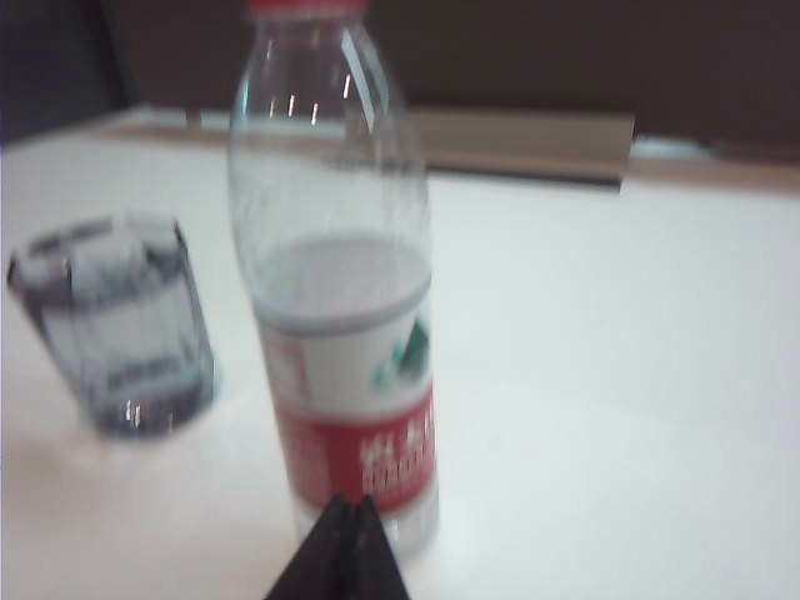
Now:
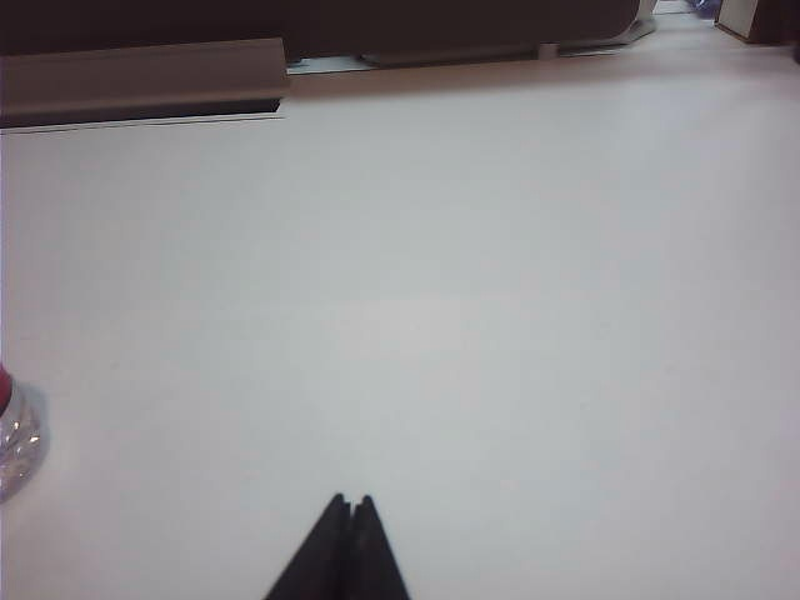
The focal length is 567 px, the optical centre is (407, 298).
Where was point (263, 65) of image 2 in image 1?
[609, 143]
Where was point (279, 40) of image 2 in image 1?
[631, 123]
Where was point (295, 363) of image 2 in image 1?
[713, 519]
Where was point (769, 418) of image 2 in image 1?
out of view
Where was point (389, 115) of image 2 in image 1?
[761, 218]
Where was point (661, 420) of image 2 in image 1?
out of view
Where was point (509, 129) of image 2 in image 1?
out of view
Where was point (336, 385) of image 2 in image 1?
[778, 571]
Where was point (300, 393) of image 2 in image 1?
[730, 566]
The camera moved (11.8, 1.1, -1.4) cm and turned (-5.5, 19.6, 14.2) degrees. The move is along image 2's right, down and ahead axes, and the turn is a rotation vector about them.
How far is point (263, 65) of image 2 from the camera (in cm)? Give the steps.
In image 1: (609, 143)
Lens distortion: small
Without the rotation = (609, 143) rotated by (5.5, -19.6, -14.2) degrees = (363, 71)
Parallax in x = 363 - 263 = 100 px
Pixels from centre = 363 - 407 = -44 px
Depth = (focal length · move right - pixels from centre · move ahead) / parallax = (567 · 11.8 - (-44) · (-1.4)) / 100 = (6690.6 - 61.6) / 100 = 6629 / 100 = 66.3 cm
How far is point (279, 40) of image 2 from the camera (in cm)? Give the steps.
In image 1: (631, 123)
Lens distortion: small
Without the rotation = (631, 123) rotated by (5.5, -19.6, -14.2) degrees = (378, 48)
Parallax in x = 378 - 279 = 99 px
Pixels from centre = 378 - 407 = -29 px
Depth = (focal length · move right - pixels from centre · move ahead) / parallax = (567 · 11.8 - (-29) · (-1.4)) / 99 = (6690.6 - 40.6) / 99 = 6650 / 99 = 67.2 cm
